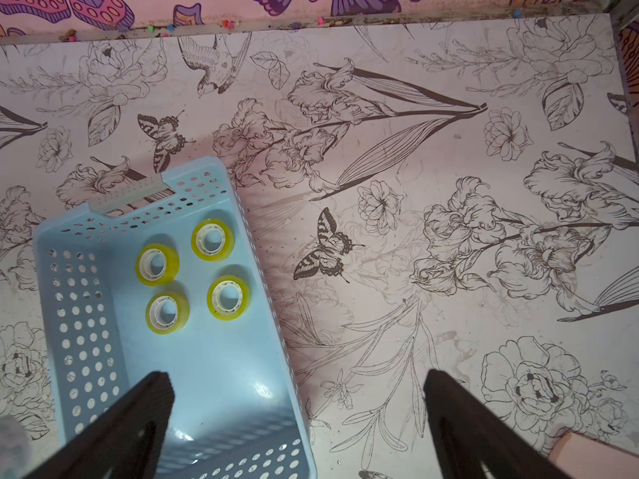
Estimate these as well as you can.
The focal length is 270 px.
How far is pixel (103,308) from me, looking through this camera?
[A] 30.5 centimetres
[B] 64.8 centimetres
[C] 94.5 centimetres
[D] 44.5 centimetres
[A]
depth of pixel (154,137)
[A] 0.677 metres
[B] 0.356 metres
[B]
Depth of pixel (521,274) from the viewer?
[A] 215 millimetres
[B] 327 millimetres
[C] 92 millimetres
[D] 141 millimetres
[B]
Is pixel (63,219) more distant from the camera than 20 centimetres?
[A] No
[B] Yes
[B]
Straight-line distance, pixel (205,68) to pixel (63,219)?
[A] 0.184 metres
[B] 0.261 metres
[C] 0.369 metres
[B]
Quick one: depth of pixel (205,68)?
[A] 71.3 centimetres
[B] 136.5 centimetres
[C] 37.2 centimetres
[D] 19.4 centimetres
[C]
